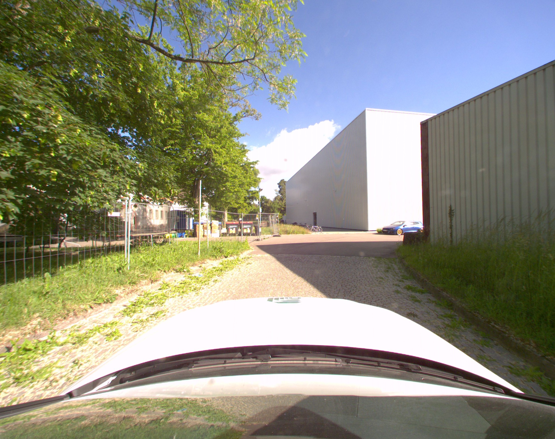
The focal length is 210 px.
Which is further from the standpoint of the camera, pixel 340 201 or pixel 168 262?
pixel 340 201

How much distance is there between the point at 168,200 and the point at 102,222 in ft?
6.81

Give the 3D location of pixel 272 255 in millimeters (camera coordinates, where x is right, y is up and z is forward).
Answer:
(-373, -1520, 8641)

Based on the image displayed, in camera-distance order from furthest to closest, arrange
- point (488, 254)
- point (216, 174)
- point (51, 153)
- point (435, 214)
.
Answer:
point (216, 174) → point (435, 214) → point (488, 254) → point (51, 153)

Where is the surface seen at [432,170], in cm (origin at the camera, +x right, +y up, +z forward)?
(637, 198, 875)

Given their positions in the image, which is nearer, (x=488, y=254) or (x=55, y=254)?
(x=488, y=254)

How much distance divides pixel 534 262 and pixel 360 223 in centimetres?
2361

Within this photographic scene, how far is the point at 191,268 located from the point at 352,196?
83.3ft

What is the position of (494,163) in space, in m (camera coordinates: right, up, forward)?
(6.79, 1.72, 6.61)

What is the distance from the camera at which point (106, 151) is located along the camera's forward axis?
130 inches

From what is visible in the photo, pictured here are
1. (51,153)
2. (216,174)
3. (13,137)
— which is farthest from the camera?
(216,174)

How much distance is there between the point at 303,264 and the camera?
7.02 metres

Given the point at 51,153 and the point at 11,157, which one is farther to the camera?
the point at 51,153

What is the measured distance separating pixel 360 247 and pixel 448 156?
5311 millimetres

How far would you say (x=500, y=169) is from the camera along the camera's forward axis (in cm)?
644

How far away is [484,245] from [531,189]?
3.63 m

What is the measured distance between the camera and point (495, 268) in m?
3.61

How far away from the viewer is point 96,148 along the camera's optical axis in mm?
3014

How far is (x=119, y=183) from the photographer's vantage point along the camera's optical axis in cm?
464

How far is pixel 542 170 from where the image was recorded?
5.54 meters

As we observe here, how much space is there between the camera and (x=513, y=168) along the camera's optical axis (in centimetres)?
615

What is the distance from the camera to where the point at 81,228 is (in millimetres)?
7437

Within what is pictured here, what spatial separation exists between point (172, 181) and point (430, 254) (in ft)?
26.2
